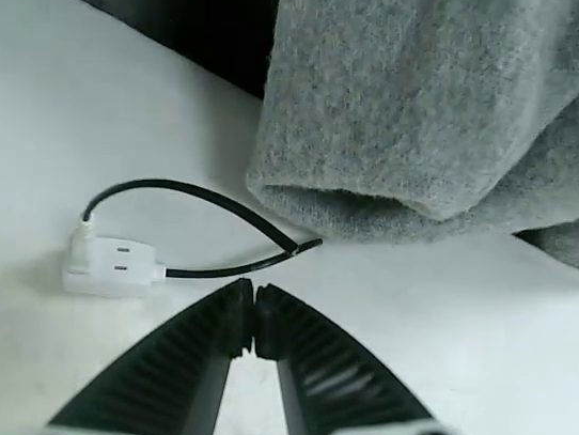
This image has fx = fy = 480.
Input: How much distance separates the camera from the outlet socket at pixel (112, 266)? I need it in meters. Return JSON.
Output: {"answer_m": 0.263}
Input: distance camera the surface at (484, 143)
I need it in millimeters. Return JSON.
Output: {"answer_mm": 216}
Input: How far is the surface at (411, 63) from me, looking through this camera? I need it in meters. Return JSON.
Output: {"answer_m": 0.218}
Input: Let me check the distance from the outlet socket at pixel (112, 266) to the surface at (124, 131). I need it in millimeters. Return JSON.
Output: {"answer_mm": 124}
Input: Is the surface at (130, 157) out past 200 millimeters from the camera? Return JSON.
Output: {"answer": true}
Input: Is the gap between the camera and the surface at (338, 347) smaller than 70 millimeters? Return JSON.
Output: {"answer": false}
